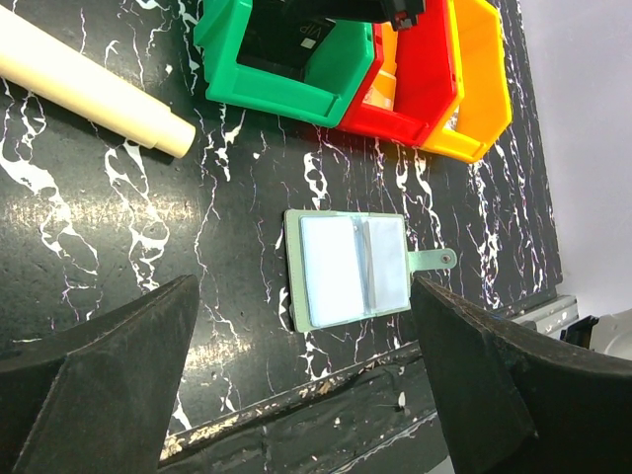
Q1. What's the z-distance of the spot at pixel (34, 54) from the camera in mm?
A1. 205 mm

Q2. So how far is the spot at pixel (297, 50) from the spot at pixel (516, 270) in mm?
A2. 474 mm

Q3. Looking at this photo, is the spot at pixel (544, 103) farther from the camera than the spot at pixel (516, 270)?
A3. yes

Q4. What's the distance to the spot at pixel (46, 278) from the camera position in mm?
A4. 223 mm

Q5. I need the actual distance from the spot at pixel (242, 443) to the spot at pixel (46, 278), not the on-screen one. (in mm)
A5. 179 mm

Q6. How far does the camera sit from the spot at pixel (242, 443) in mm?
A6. 290 mm

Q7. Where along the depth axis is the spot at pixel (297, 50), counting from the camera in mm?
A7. 327 mm

